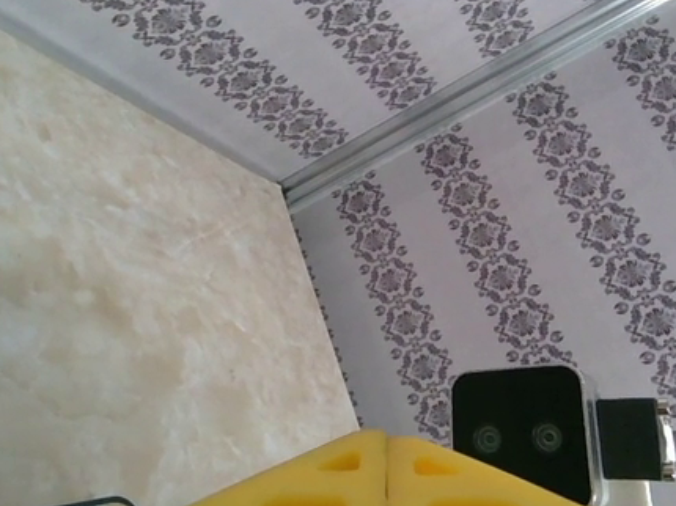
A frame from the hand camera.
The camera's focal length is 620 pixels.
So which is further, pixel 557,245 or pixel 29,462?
pixel 557,245
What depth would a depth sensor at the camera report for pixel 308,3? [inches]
23.6 inches
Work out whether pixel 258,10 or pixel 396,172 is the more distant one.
pixel 396,172
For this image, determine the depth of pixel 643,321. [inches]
25.8 inches
